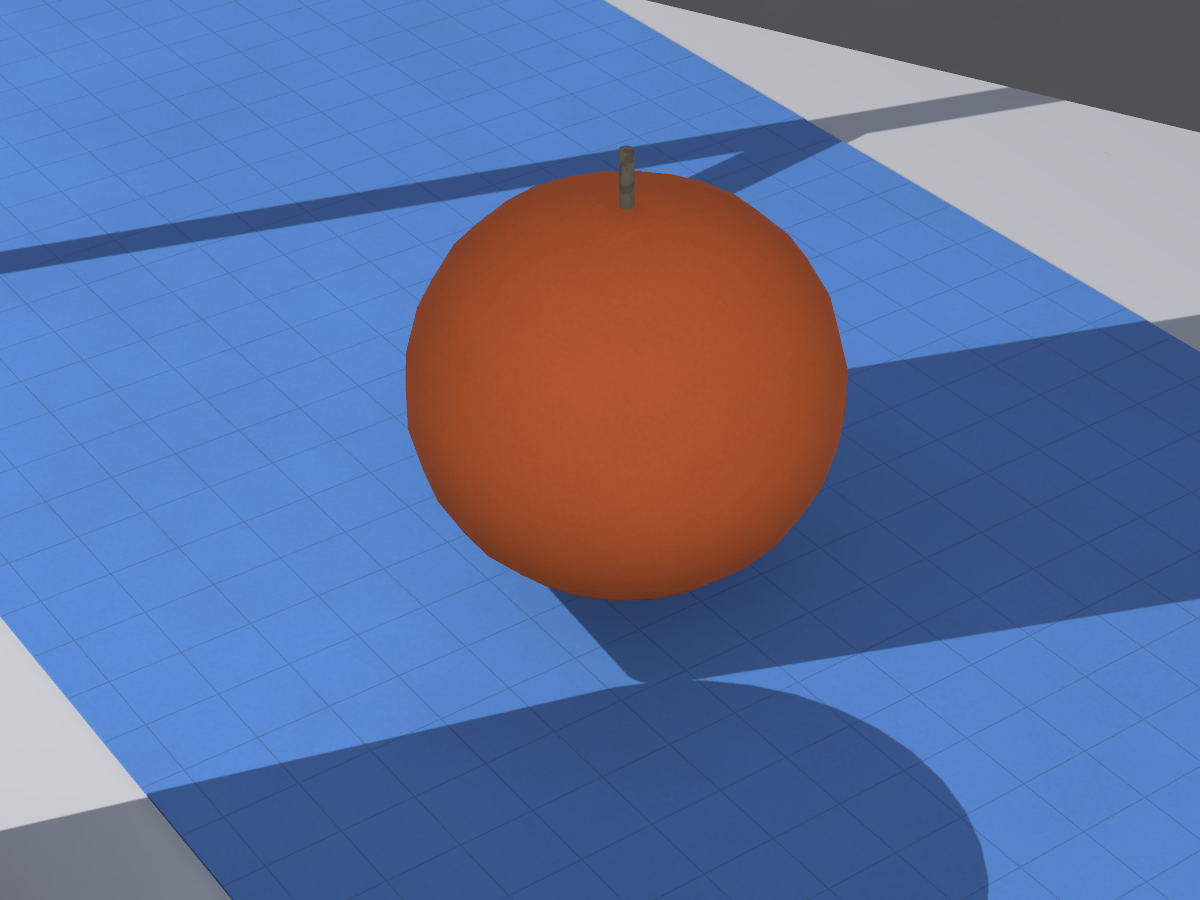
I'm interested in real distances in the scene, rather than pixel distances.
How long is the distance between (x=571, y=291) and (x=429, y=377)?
0.03 m

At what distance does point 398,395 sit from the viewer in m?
0.48

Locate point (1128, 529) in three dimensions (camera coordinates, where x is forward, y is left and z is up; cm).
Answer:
(44.1, -9.4, -1.4)

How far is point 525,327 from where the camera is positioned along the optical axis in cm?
38.5

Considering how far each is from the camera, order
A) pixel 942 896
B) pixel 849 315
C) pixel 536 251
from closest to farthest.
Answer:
pixel 942 896 < pixel 536 251 < pixel 849 315

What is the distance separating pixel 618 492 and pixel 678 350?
24 mm

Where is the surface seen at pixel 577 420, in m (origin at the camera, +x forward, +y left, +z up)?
(0.382, 0.003, 0.005)

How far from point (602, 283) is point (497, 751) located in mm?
76

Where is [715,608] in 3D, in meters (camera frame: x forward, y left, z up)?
(0.422, -0.020, -0.027)

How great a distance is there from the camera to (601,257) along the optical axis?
388 mm

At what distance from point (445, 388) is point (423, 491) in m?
0.06

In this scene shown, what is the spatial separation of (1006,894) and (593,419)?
9.5 cm

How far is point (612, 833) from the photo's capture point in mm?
377

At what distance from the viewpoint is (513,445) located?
15.23 inches

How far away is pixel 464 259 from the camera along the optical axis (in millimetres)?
402

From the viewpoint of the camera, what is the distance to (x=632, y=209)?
1.302ft

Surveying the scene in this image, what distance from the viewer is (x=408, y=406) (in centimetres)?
41.0

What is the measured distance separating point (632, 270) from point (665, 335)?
0.040 feet

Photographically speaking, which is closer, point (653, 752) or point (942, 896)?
point (942, 896)

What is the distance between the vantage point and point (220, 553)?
17.14 inches

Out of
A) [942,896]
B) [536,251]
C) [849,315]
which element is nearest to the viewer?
[942,896]

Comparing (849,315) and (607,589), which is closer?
(607,589)
